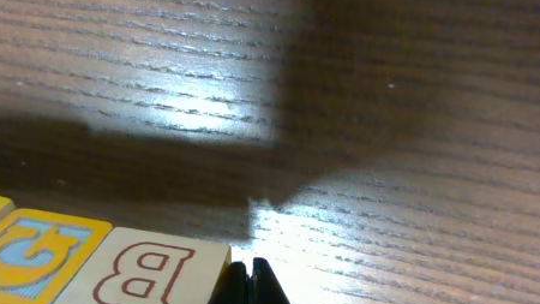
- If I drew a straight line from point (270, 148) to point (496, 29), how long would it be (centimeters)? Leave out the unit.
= 5.6
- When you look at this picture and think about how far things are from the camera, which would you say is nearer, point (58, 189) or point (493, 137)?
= point (493, 137)
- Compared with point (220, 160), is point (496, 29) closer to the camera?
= yes
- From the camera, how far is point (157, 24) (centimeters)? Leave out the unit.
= 9.4
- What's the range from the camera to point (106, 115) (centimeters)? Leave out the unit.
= 10.5
